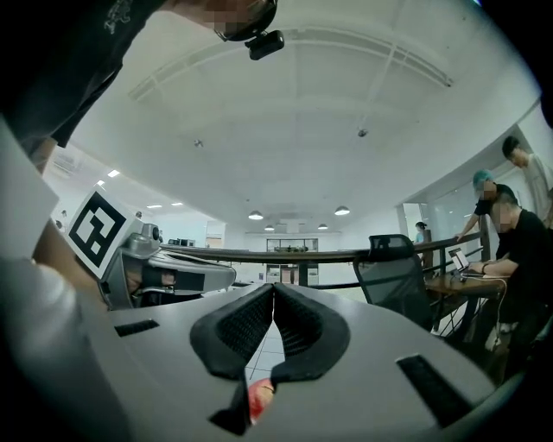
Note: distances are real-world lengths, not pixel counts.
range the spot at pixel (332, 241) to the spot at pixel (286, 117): 19.8 ft
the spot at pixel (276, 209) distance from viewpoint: 21.7 ft
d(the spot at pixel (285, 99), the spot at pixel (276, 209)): 16.5 ft
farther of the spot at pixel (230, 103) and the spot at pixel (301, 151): the spot at pixel (301, 151)
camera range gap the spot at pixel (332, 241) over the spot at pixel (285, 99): 15.1 ft
